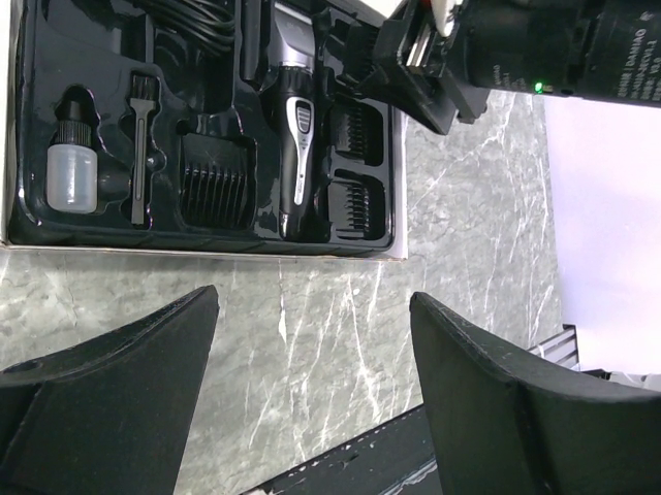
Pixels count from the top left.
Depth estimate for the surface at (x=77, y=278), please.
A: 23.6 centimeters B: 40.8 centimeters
A
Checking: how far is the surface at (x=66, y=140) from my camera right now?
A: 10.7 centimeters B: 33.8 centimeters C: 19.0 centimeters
C
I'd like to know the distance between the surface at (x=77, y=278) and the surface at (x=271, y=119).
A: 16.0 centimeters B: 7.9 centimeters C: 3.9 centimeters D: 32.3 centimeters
A
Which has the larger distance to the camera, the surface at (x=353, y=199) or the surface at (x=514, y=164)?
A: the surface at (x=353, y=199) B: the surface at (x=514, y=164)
B
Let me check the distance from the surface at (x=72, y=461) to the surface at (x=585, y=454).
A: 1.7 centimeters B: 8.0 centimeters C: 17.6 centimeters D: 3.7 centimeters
B
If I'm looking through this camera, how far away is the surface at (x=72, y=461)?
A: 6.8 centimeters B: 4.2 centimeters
A
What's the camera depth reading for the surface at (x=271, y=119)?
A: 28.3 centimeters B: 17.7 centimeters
A
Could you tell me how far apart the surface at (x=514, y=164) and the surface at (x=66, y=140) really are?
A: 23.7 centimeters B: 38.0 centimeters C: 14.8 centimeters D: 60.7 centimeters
D
